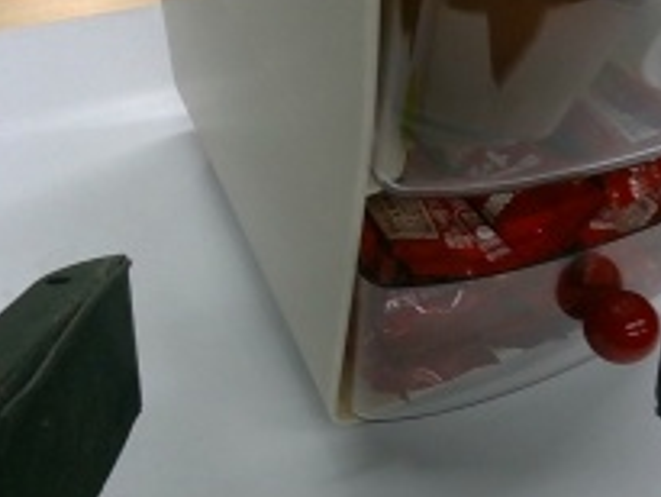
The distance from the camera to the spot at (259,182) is 0.19 meters.
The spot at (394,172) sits 0.12 meters from the camera.
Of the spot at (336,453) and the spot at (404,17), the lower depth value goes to the spot at (404,17).
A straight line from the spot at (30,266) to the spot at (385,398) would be 0.14 meters long.
